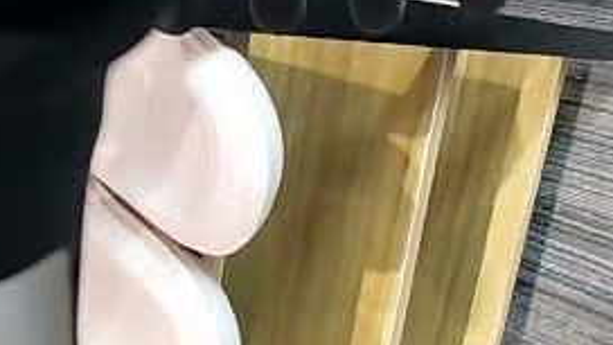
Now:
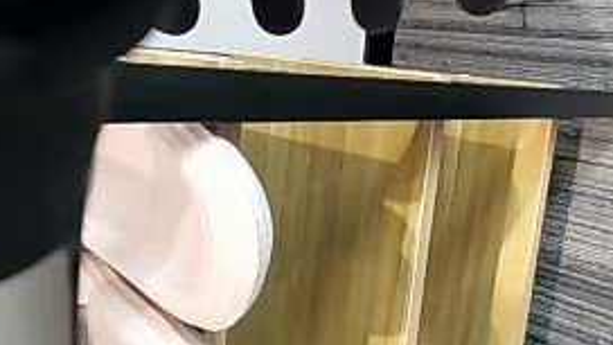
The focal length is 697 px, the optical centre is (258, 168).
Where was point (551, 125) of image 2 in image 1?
[560, 64]
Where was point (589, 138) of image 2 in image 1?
[595, 82]
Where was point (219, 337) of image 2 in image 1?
[218, 262]
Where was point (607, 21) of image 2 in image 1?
out of view
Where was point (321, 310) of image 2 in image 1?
[315, 243]
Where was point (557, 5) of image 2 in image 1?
out of view
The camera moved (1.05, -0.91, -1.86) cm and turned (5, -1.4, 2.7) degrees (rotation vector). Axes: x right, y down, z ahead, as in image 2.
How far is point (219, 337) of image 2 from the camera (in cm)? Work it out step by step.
Same point in image 1: (218, 262)
Lens distortion: small
With the camera's turn undone = (218, 262) rotated by (-5, 1.4, -2.7) degrees = (241, 326)
Disparity in x = 241 − 219 = 22 px
Pixels from centre = 241 − 258 = -17 px
Depth = (focal length × move right − pixels from centre × move ahead) / disparity = (697 × 1.05 − (-17) × (-1.86)) / 22 = (731.85 − 31.62) / 22 = 700.23 / 22 = 31.8 cm
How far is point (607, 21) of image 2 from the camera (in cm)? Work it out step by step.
Same point in image 1: out of view, so can't triangulate
Depth by eye ≈ 61.9 cm
